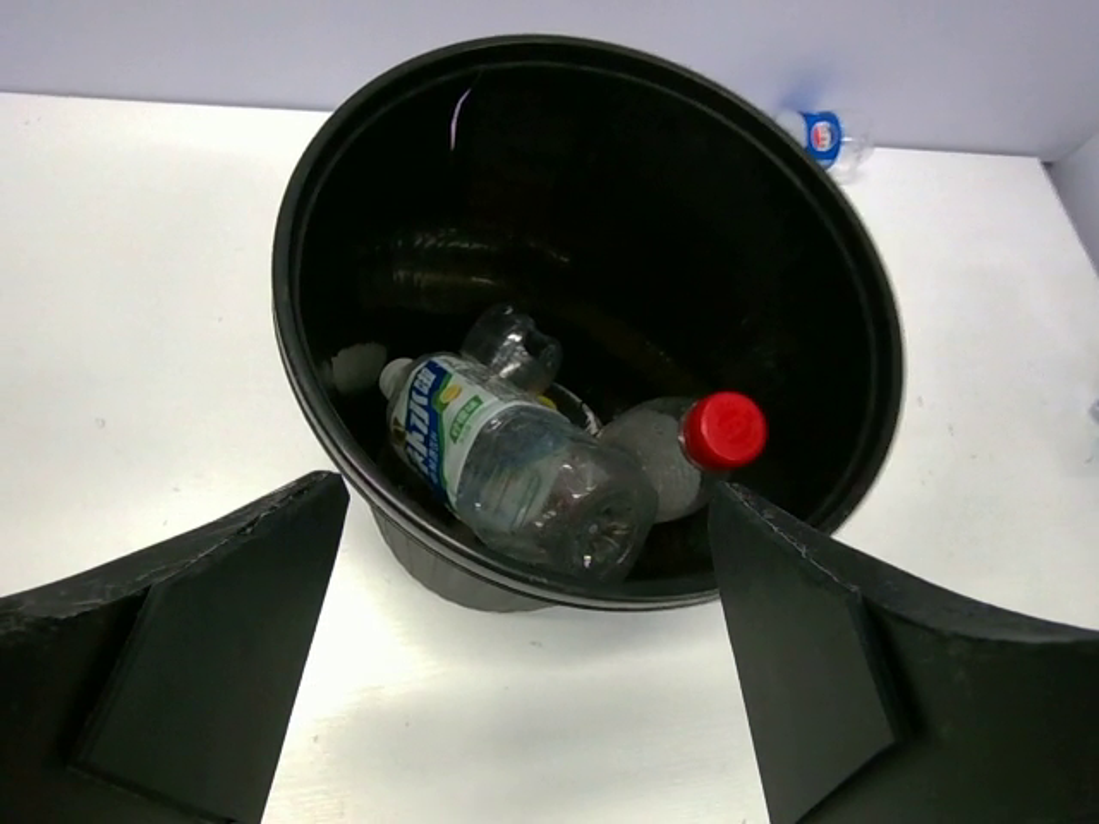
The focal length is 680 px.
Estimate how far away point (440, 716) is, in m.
0.419
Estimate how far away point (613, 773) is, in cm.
42.8
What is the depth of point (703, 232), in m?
0.335
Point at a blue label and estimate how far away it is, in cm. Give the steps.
Pixel: (433, 376)
Edge pixels: (425, 477), (429, 360)
Span in the image = √((429 - 425)² + (477 - 360)²) = 117 px
Actual span ≈ 6.2 cm
Distance from the camera = focal length × actual span / span in the image = 680 × 6.2 / 117 = 36.0 cm
